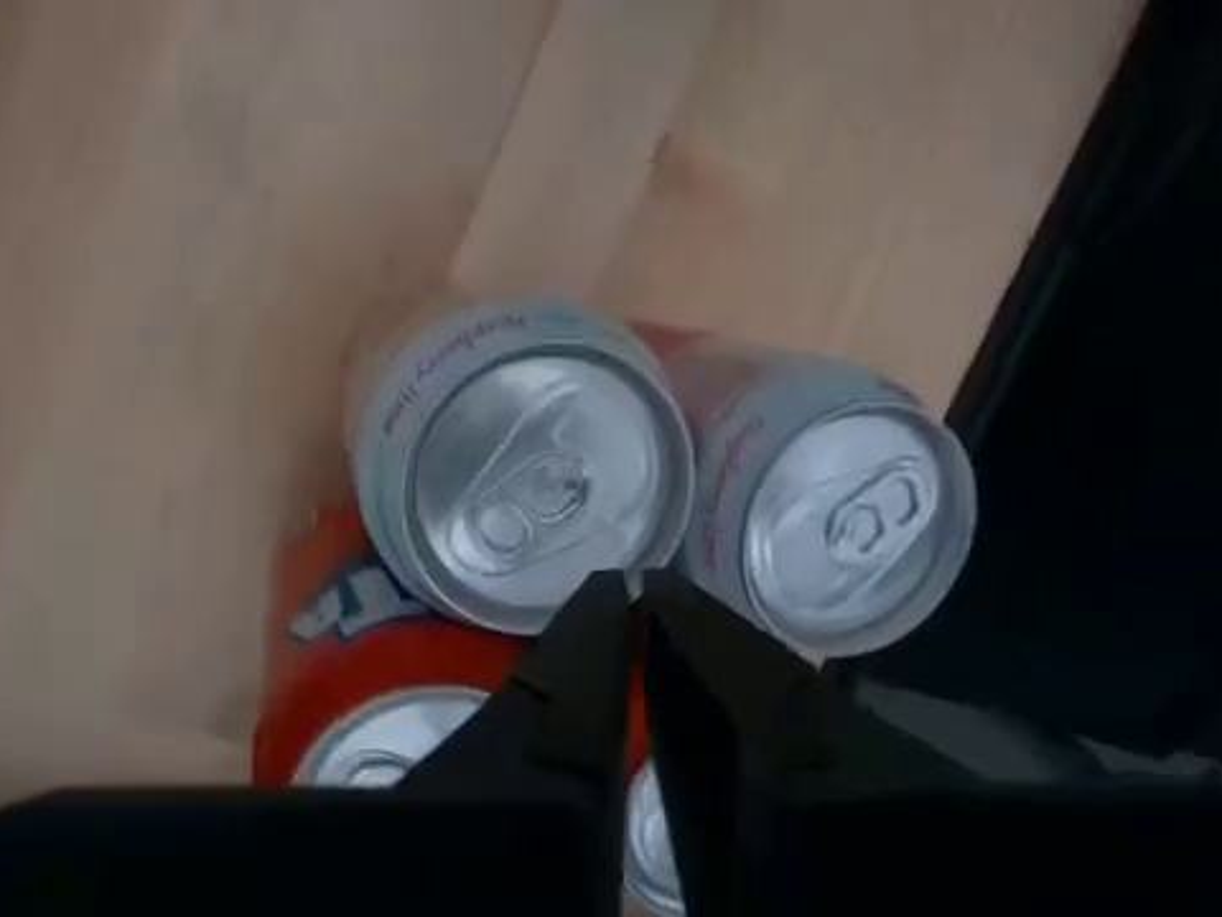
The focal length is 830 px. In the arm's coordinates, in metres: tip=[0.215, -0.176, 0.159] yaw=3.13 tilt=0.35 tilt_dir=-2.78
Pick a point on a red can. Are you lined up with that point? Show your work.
Red can: at (365, 727)
Going straight down, the gripper lands at: (530, 527)
Gap right in the image ~ -0.030 m
Gap up in the image ~ -0.036 m
Image right, in the arm's axes = (cos(yaw), sin(yaw)) = (cos(3.13), sin(3.13)) = (-1.000, 0.012)
Image up, in the arm's axes = (-sin(yaw), cos(yaw)) = (-0.012, -1.000)
Move = gap right * image right + gap up * image up = -0.030 * (-1.000, 0.012) + (-0.036) * (-0.012, -1.000) = (0.030, 0.036) m
New position = tip + move = (0.215, -0.176) + (0.030, 0.036) = (0.245, -0.140) m
Length of the move = sqrt(0.030**2 + 0.036**2) = 0.047 m
Lined up (within 0.02 m)? 0.047 >= 0.02, so no
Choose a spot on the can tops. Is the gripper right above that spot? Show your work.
Can tops: at (604, 551)
Going straight down, the gripper lands at: (530, 527)
Gap right in the image ~ 0.015 m
Gap up in the image ~ -0.006 m
Image right, in the arm's axes = (cos(yaw), sin(yaw)) = (cos(3.13), sin(3.13)) = (-1.000, 0.012)
Image up, in the arm's axes = (-sin(yaw), cos(yaw)) = (-0.012, -1.000)
Move = gap right * image right + gap up * image up = 0.015 * (-1.000, 0.012) + (-0.006) * (-0.012, -1.000) = (-0.015, 0.006) m
New position = tip + move = (0.215, -0.176) + (-0.015, 0.006) = (0.200, -0.170) m
Length of the move = sqrt((-0.015)**2 + 0.006**2) = 0.016 m
Lined up (within 0.02 m)? 0.016 < 0.02, so yes
